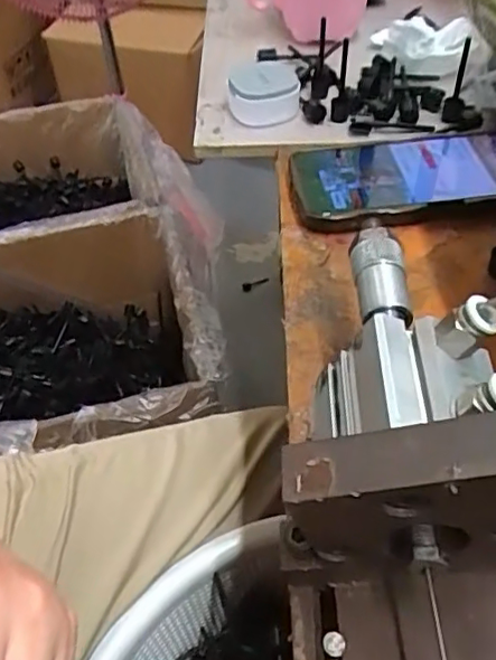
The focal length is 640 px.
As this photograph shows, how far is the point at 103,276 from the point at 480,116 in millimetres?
544

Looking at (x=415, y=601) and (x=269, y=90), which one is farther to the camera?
(x=269, y=90)

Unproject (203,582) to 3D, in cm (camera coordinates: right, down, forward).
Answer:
(-3.2, 17.8, 45.3)

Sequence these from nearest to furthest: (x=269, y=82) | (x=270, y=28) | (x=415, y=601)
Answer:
(x=415, y=601) → (x=269, y=82) → (x=270, y=28)

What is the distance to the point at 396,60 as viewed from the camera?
0.512 metres

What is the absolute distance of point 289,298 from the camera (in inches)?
14.51

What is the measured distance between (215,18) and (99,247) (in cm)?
34.3

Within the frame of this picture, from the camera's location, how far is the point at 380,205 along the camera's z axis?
1.298 ft

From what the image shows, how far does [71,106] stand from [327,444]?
1014 mm

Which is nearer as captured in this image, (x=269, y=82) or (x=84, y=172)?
(x=269, y=82)

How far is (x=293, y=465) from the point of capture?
19.6 centimetres

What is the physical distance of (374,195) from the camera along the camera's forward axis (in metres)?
0.400

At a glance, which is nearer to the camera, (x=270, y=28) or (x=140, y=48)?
(x=270, y=28)

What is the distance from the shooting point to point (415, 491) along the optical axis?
7.21 inches

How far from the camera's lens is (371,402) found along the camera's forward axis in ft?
0.765

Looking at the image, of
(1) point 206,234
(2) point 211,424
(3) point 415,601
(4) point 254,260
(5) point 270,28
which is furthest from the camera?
(4) point 254,260

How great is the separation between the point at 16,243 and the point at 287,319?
1.856 ft

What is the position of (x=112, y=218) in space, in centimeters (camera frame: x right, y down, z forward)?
(-17.9, -14.7, 83.2)

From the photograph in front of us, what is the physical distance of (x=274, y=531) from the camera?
46.0 centimetres

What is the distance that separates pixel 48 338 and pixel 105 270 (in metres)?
0.126

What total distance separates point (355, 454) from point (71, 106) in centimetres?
102.0

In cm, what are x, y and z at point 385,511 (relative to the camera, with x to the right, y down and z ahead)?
(4.1, 5.5, 19.4)

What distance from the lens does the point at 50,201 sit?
1018 millimetres
